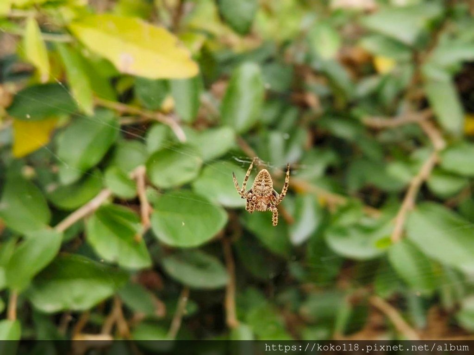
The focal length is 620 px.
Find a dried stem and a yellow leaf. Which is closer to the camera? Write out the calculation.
Dried stem: at (418, 178), depth: about 26.5 cm
Yellow leaf: at (135, 46), depth: about 20.4 cm
Compare the depths: 20.4 < 26.5
Answer: yellow leaf
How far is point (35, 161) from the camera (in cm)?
24.0
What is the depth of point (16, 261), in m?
0.199
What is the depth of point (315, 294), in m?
0.279
